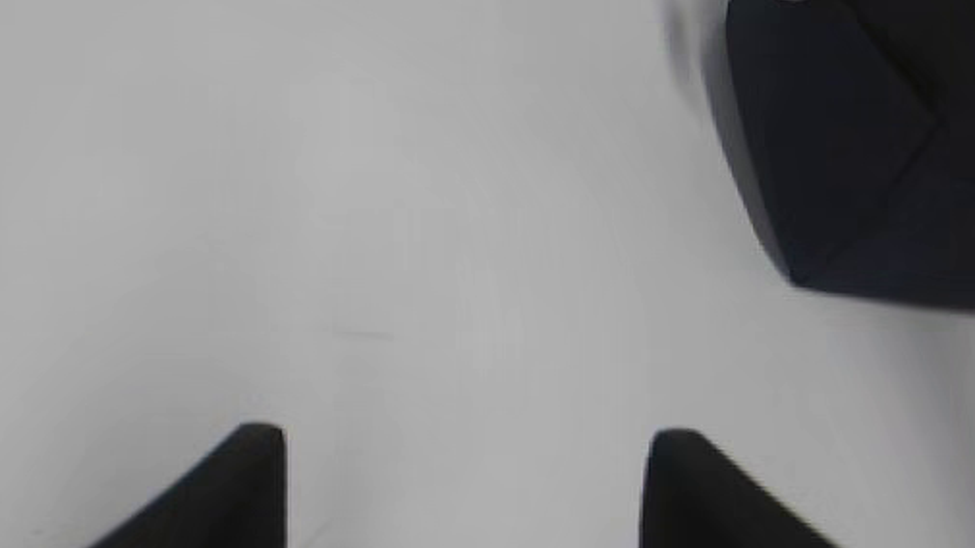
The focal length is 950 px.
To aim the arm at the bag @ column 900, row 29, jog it 0.195 m to the right and 0.019 m up.
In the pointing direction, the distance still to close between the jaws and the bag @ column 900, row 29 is 0.340 m.
